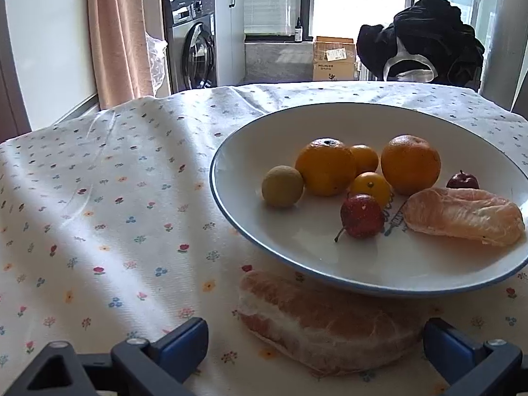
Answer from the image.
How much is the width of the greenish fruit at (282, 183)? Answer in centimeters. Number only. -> 2.6
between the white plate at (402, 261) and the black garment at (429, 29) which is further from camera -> black garment
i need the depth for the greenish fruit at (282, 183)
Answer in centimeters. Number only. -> 21.4
